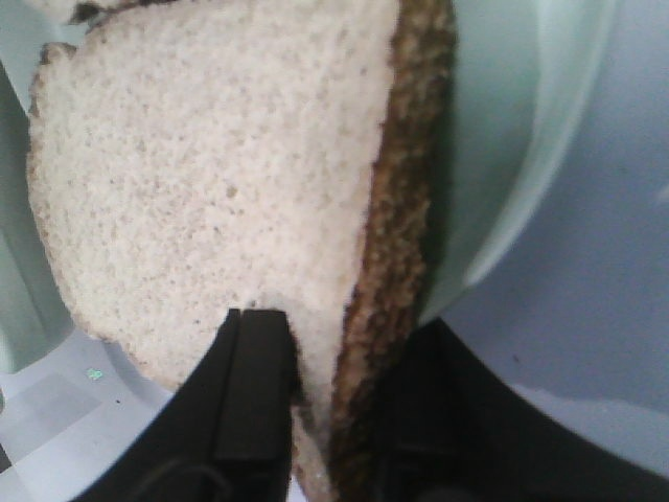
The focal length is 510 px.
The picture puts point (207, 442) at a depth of 7.4 cm.
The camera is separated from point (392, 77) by 7.6 cm.
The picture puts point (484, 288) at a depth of 11.6 cm.
